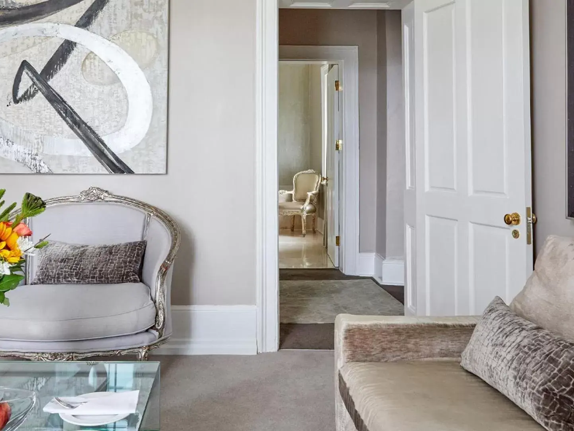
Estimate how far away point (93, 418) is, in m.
1.540
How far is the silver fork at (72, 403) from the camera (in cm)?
162.8
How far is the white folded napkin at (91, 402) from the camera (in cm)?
161.5
